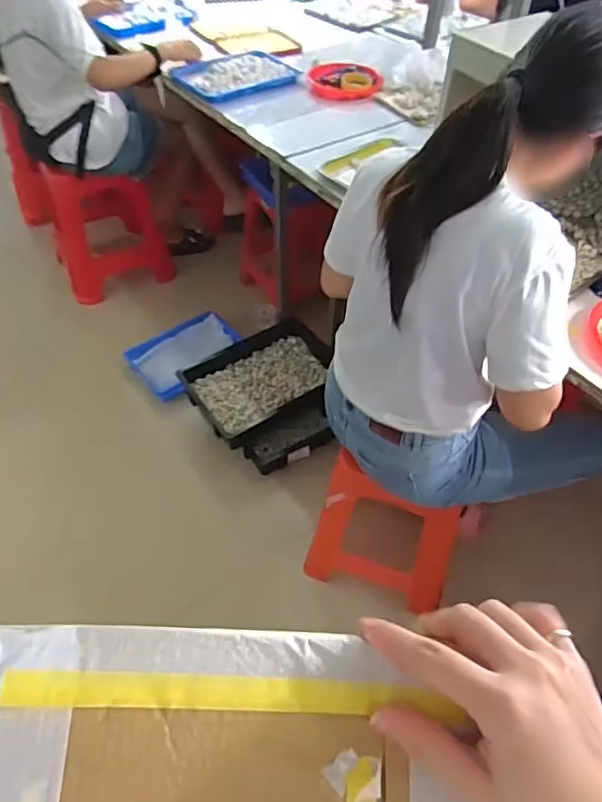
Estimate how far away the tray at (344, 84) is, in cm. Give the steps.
Opposite edges: (306, 80), (383, 80)
True size ≈ 21.8 cm
Apparent size = 383 − 306 = 77 px
Focal length ≈ 570 px
Depth = focal length × true size / apparent size = 570 × 21.8 / 77 = 161.4 cm
